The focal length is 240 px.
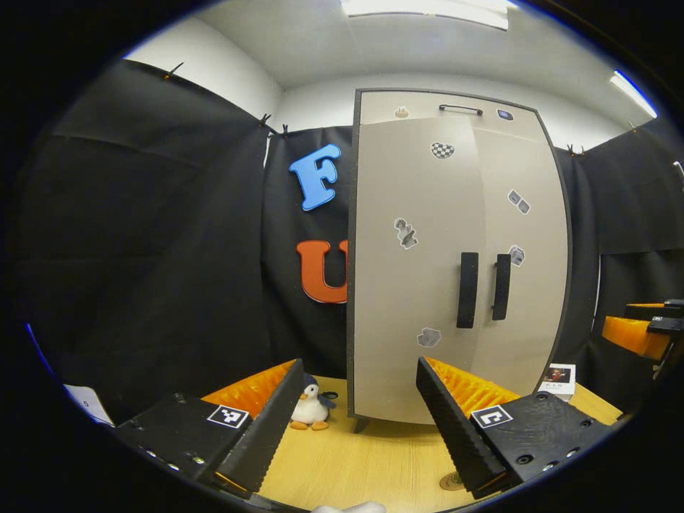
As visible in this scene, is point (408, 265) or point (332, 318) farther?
point (332, 318)

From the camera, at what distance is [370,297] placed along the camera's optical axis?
1.393 feet

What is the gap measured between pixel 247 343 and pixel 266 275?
0.37 meters

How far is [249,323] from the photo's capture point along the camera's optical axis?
0.92 m

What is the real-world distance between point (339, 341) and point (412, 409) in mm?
654

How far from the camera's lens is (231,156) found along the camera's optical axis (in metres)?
0.81

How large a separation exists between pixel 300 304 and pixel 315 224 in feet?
1.40

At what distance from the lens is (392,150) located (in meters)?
0.41

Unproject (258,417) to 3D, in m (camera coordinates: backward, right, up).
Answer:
(-0.073, -0.038, -0.078)

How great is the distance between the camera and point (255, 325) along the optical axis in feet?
3.13

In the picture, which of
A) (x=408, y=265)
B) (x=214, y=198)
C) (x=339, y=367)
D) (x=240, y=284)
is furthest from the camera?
(x=339, y=367)

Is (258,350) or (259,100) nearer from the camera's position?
(258,350)

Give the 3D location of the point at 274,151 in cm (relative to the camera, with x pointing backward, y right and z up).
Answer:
(-106.7, -36.3, 62.2)

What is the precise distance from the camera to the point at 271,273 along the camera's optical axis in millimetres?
1064

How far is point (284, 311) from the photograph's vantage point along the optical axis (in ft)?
3.47

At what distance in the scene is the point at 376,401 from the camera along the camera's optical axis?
0.43 meters

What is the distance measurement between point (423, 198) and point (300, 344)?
967 millimetres

